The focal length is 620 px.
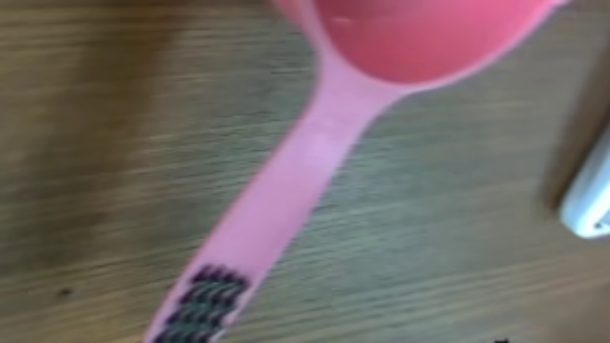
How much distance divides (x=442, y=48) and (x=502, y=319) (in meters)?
0.196

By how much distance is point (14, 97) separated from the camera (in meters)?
0.116

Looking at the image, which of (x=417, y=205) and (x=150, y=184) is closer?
(x=150, y=184)

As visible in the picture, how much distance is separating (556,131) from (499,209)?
0.112 feet

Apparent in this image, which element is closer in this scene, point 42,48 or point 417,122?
point 42,48

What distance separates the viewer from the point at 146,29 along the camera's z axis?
12.4 centimetres

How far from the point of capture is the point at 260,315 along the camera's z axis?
0.656ft

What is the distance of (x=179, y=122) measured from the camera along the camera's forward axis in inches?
5.57

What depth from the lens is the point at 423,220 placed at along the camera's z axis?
0.219 metres

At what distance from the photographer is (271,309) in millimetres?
201

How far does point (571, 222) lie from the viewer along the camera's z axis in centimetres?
25.7

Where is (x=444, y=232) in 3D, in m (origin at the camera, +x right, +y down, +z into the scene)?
(0.049, 0.021, 0.230)

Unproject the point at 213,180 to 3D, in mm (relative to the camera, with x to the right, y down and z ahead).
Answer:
(-24, 2, 158)

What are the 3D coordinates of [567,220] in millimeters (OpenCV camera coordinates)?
(101, 19, 258)

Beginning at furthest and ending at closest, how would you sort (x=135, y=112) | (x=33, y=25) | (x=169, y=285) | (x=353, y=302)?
(x=353, y=302), (x=169, y=285), (x=135, y=112), (x=33, y=25)

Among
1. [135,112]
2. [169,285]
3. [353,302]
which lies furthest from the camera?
[353,302]

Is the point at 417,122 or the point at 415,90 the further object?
the point at 417,122

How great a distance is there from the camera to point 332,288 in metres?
0.213

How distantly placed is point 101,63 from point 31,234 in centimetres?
4.5

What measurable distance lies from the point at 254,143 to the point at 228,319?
44 millimetres

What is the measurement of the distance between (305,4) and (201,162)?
0.194 ft

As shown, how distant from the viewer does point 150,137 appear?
139 millimetres

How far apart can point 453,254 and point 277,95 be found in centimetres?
12.0
